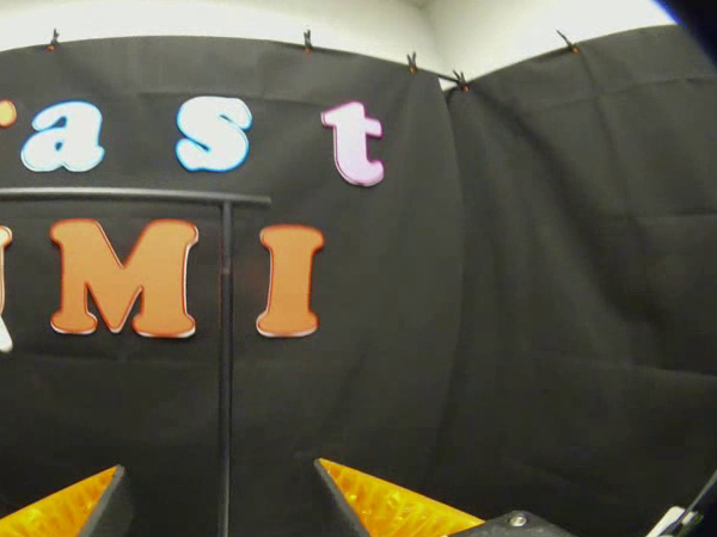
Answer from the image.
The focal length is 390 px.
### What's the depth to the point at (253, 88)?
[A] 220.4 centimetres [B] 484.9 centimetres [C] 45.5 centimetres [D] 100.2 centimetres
D

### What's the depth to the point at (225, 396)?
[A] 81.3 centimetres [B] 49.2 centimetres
B

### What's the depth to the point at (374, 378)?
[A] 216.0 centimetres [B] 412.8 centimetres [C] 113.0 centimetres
C

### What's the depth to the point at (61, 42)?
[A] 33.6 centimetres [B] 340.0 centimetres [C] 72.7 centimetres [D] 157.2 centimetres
C

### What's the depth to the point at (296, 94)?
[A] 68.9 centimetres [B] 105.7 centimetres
B

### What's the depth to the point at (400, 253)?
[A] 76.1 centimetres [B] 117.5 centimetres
B

